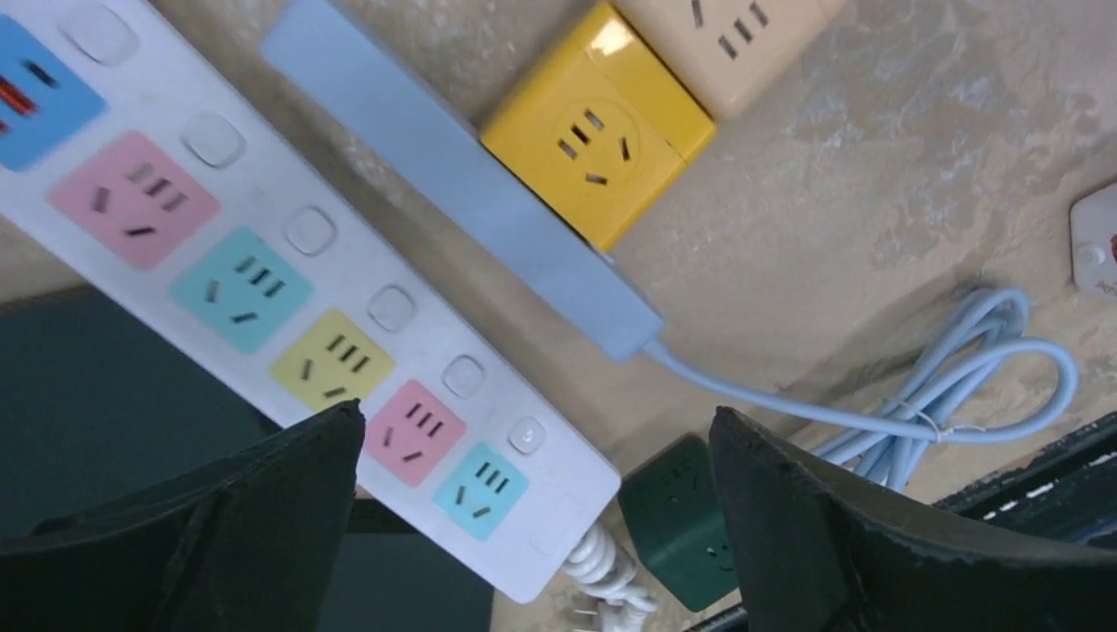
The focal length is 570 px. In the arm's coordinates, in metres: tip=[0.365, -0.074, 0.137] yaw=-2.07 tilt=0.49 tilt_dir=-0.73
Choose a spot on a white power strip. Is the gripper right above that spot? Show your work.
White power strip: pixel (157, 184)
Spot straight below the gripper: (513, 277)
Error right in the image ≈ -0.119 m
Error up in the image ≈ 0.049 m
Image right, in the arm's axes = (cos(yaw), sin(yaw)) = (cos(-2.07), sin(-2.07)) = (-0.479, -0.878)
Image up, in the arm's axes = (-sin(yaw), cos(yaw)) = (0.878, -0.479)
Move = error right × image right + error up × image up = -0.119 × (-0.479, -0.878) + 0.049 × (0.878, -0.479) = (0.100, 0.081) m
Target = tip + move = (0.365, -0.074) + (0.100, 0.081) = (0.465, 0.007) m
Length of the move = √(0.100² + 0.081²) = 0.129 m
Lined up (within 0.02 m)? 0.129 ≥ 0.02, so no
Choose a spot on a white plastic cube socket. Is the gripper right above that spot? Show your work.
White plastic cube socket: pixel (1087, 279)
Spot straight below the gripper: (513, 277)
Error right in the image ≈ 0.303 m
Error up in the image ≈ -0.006 m
Image right, in the arm's axes = (cos(yaw), sin(yaw)) = (cos(-2.07), sin(-2.07)) = (-0.479, -0.878)
Image up, in the arm's axes = (-sin(yaw), cos(yaw)) = (0.878, -0.479)
Move = error right × image right + error up × image up = 0.303 × (-0.479, -0.878) + (-0.006) × (0.878, -0.479) = (-0.150, -0.263) m
Target = tip + move = (0.365, -0.074) + (-0.150, -0.263) = (0.215, -0.337) m
Length of the move = √((-0.150)² + (-0.263)²) = 0.303 m
Lined up (within 0.02 m)? 0.303 ≥ 0.02, so no
